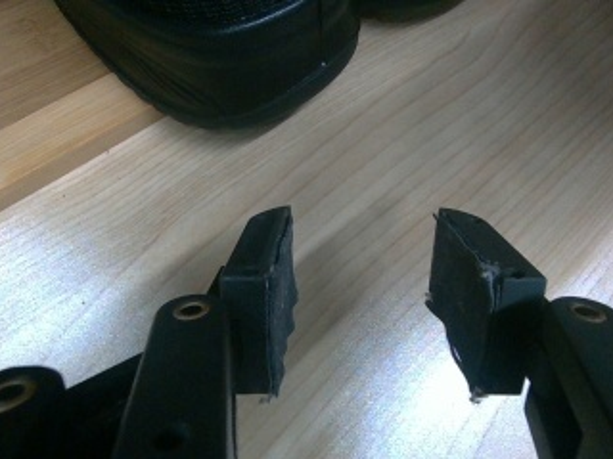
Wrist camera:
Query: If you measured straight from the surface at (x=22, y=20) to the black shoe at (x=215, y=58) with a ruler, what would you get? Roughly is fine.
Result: ~4 inches
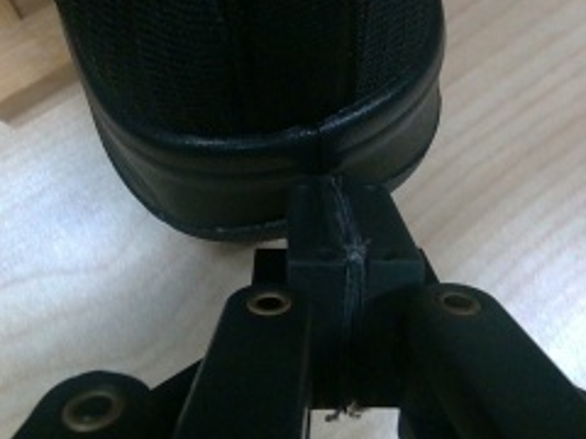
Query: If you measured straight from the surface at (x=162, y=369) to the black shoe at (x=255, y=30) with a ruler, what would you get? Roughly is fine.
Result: ~4 inches
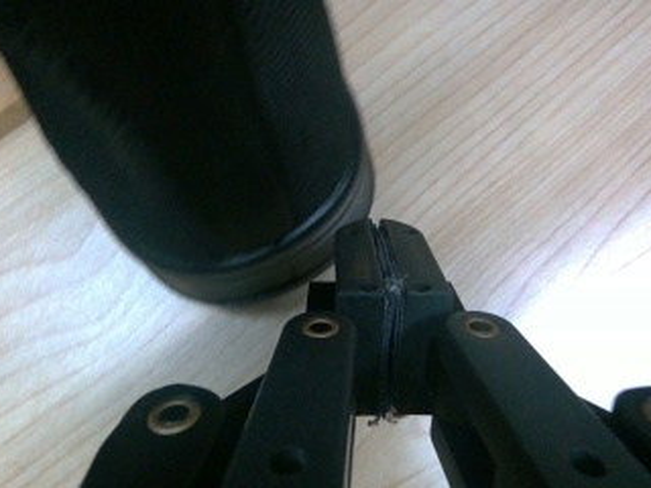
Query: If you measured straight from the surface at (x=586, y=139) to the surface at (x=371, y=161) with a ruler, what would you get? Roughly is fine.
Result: ~3 inches
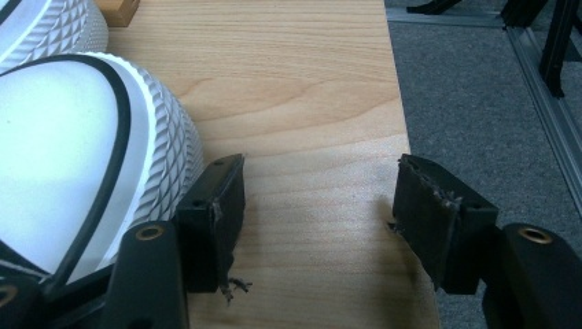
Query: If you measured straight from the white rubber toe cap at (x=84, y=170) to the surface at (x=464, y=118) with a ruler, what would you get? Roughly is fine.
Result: ~37 inches
